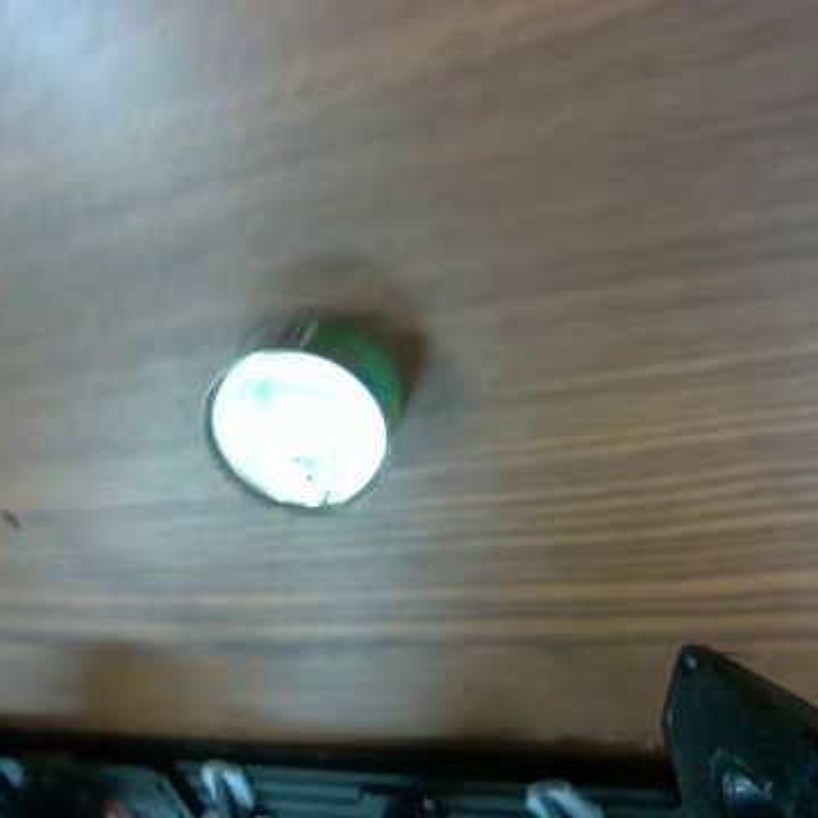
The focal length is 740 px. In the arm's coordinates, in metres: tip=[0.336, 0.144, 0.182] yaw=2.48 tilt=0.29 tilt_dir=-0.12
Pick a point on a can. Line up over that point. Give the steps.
Can: pixel (305, 398)
Going straight down, the gripper lands at: (454, 211)
Gap right in the picture ≈ -0.045 m
Gap up in the picture ≈ -0.063 m
Picture right, in the arm's axes = (cos(yaw), sin(yaw)) = (cos(2.48), sin(2.48)) = (-0.789, 0.614)
Picture up, in the arm's axes = (-sin(yaw), cos(yaw)) = (-0.614, -0.789)
Move = gap right * picture right + gap up * picture up = -0.045 * (-0.789, 0.614) + (-0.063) * (-0.614, -0.789) = (0.074, 0.022) m
New position = tip + move = (0.336, 0.144) + (0.074, 0.022) = (0.410, 0.166) m
Length of the move = sqrt(0.074^2 + 0.022^2) = 0.077 m
Lined up before moving (within 0.02 m)? 0.077 >= 0.02, so no
